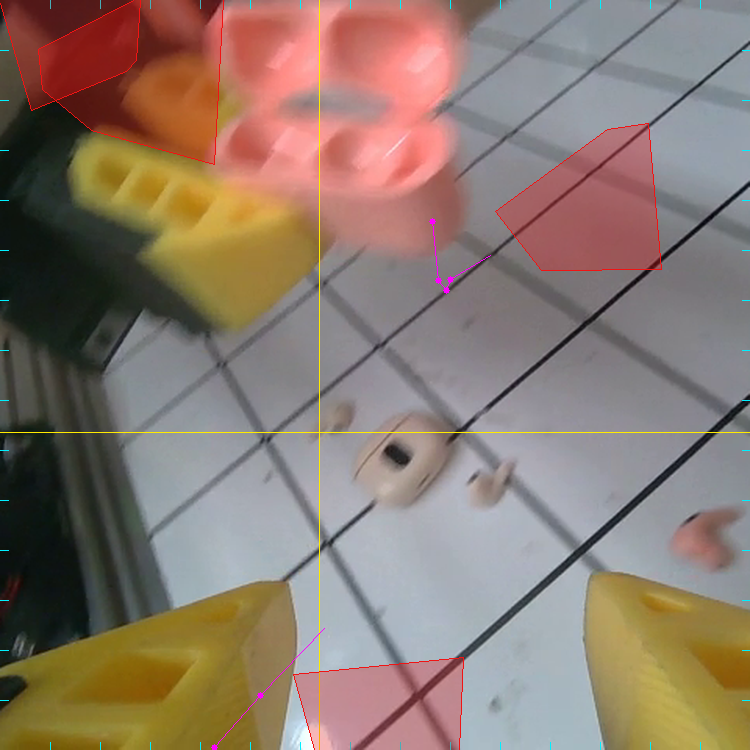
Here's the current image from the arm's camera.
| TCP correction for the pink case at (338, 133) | 21 millimetres to the left; 61 millimetres up |
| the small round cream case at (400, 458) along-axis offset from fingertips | 212 millimetres |
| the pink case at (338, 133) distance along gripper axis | 77 millimetres |
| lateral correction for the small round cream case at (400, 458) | left |
